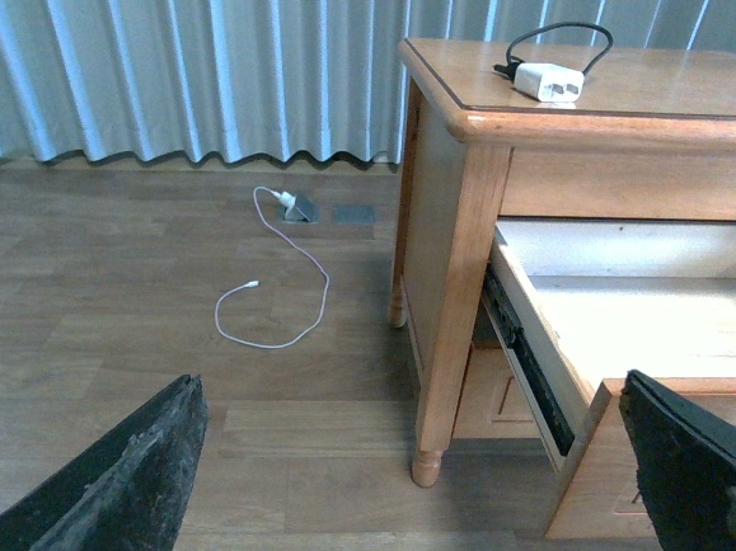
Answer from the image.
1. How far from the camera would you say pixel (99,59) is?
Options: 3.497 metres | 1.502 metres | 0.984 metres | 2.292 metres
1.502 metres
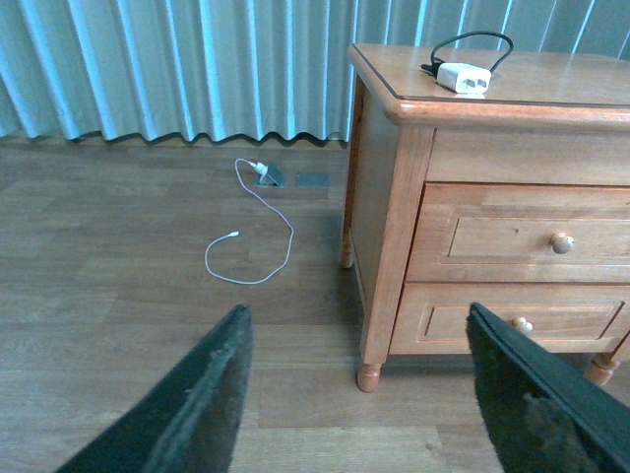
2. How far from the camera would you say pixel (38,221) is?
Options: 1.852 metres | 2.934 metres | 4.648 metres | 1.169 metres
1.169 metres
